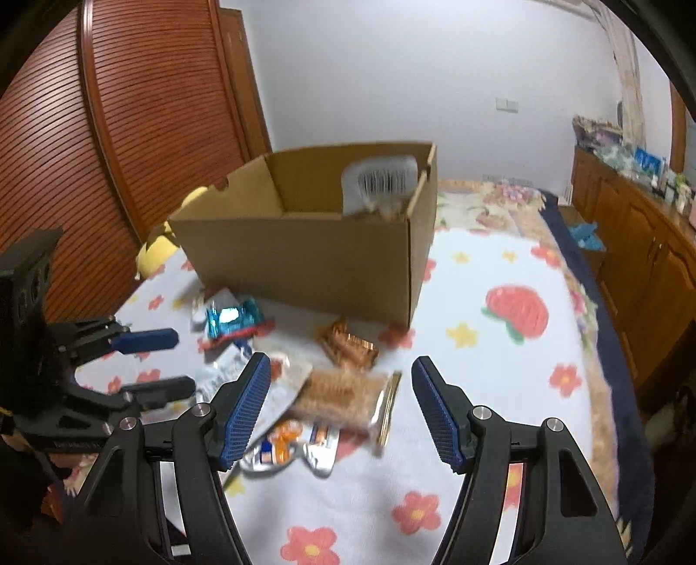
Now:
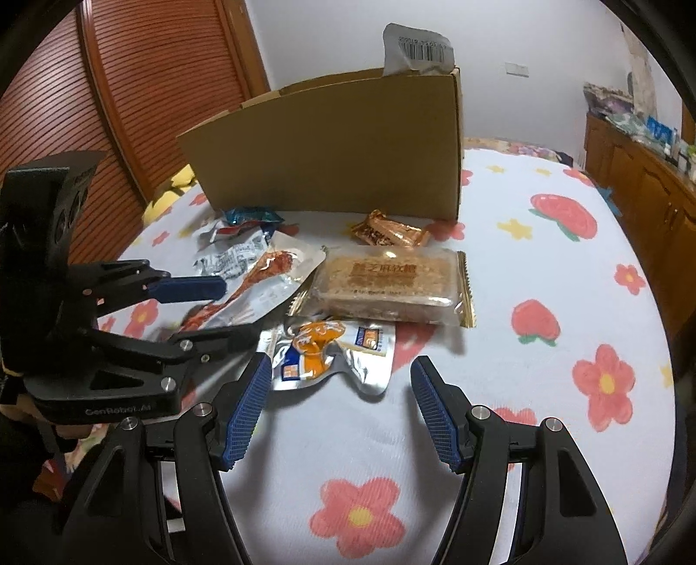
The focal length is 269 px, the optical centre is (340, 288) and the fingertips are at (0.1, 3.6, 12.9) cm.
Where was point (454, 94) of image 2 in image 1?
[407, 235]
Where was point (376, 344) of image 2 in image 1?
[324, 440]
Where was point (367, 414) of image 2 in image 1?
[318, 486]
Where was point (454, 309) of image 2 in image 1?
[377, 425]
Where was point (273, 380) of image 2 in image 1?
[255, 461]
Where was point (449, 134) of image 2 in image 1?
[400, 266]
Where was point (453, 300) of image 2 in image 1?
[376, 419]
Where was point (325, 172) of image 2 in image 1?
[297, 281]
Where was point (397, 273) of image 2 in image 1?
[339, 394]
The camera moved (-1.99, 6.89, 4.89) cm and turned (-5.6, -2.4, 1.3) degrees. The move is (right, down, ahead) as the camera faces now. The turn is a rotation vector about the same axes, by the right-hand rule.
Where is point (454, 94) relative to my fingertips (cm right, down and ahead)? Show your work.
In image 1: (407, 235)
Lens distortion: too large to triangulate
Depth ≈ 12.6 cm
Right of the camera ≈ 7.2 cm
Down from the camera ≈ -12.3 cm
Offset = (right, down, depth) - fingertips = (7.2, -12.3, 12.6) - (0.1, 3.6, 12.9) = (7.1, -15.9, -0.3) cm
Would closing now pinch that exact spot? no
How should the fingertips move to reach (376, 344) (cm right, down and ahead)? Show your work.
In image 1: (324, 440)
Lens distortion: too large to triangulate
Depth ≈ 13.2 cm
Right of the camera = (x - centre x) · depth / focal length = (376 - 340) · 13.2 / 269 = 1.8 cm
Down from the camera = (y - centre y) · depth / focal length = (344 - 288) · 13.2 / 269 = 2.7 cm
Offset = (right, down, depth) - fingertips = (1.8, 2.7, 13.2) - (0.1, 3.6, 12.9) = (1.7, -0.9, 0.3) cm
Would closing now pinch that exact spot? yes
